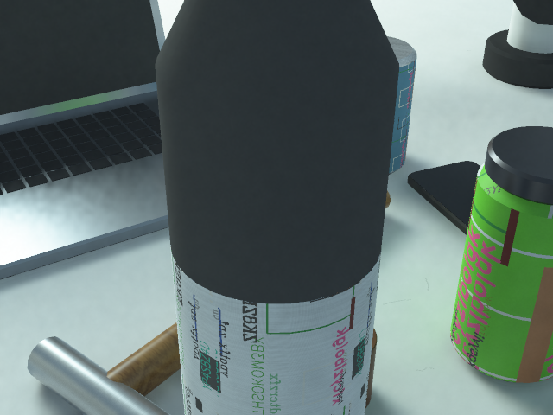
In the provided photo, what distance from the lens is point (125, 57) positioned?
77.4 cm

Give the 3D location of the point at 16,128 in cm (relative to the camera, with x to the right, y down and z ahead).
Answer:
(-25.3, -7.7, 71.7)

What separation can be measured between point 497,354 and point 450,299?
8.5cm

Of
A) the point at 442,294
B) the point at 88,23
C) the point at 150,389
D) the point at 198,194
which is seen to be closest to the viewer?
the point at 198,194

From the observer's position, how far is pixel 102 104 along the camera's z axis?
0.766m

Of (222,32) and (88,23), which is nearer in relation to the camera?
(222,32)

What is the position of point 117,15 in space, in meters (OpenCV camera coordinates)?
(-0.164, -0.198, 0.762)

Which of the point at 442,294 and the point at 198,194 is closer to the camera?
the point at 198,194

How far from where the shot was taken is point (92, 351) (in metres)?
0.472

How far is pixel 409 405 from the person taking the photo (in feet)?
1.425

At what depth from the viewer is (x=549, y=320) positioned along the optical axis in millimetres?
417

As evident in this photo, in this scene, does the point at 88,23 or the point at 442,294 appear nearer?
the point at 442,294

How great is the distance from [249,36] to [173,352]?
258mm

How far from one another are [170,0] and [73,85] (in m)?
0.416

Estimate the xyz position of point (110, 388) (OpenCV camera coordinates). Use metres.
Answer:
(-0.092, 0.101, 0.409)

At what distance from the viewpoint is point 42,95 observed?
738mm

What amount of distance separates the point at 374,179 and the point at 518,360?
0.225 m

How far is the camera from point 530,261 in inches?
15.65

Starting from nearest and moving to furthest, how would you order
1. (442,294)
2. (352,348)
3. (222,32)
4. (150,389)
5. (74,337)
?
(222,32), (352,348), (150,389), (74,337), (442,294)

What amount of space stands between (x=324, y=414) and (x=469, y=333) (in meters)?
0.168

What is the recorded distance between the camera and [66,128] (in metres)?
0.717

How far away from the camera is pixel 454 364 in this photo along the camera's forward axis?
0.464 m

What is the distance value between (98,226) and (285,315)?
1.086 ft
